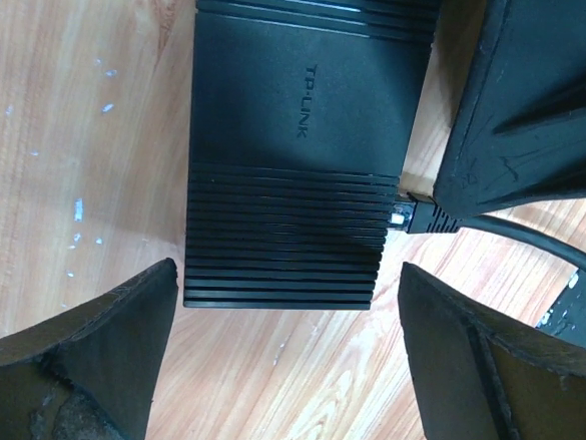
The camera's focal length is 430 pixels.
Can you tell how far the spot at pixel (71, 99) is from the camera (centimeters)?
The camera is 13.4 cm from the spot at pixel (71, 99).
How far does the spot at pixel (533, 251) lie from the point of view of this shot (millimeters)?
Estimated at 191 mm.
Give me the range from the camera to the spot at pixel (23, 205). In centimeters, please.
The spot at pixel (23, 205) sits about 14.6 cm away.
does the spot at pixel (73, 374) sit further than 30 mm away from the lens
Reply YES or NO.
YES
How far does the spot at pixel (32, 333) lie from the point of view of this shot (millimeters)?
The spot at pixel (32, 333) sits about 84 mm away.
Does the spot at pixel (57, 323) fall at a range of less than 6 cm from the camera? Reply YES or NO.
NO
